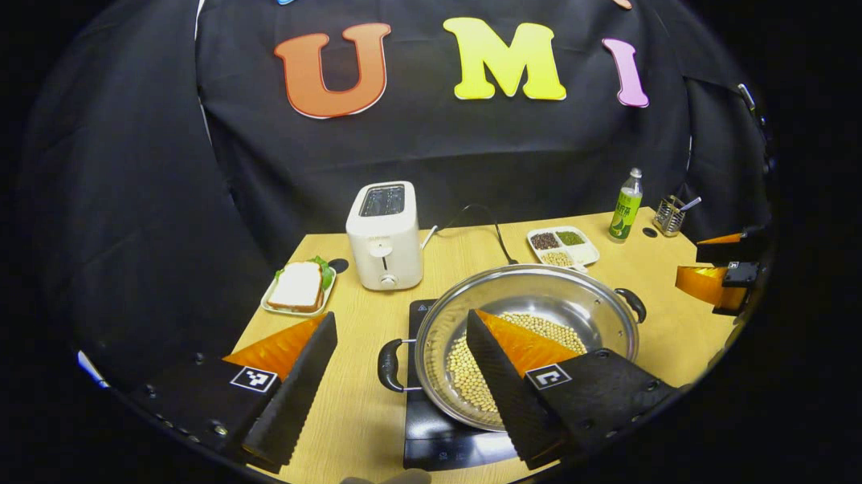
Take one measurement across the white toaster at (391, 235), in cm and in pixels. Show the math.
True size ≈ 11.3 cm
Opposite edges: (349, 240), (419, 233)
Size in pixels = √((419 − 349)² + (240 − 233)²) = 70 px
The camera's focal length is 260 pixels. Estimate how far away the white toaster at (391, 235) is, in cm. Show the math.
Distance from the camera = focal length × true size / size in pixels = 260 × 11.3 / 70 = 42.0 cm
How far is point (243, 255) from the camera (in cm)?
64.6
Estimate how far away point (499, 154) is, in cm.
63.7
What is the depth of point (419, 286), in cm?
46.8
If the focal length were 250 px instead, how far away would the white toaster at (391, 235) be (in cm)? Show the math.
Distance from the camera = focal length × true size / size in pixels = 250 × 11.3 / 70 = 40.4 cm
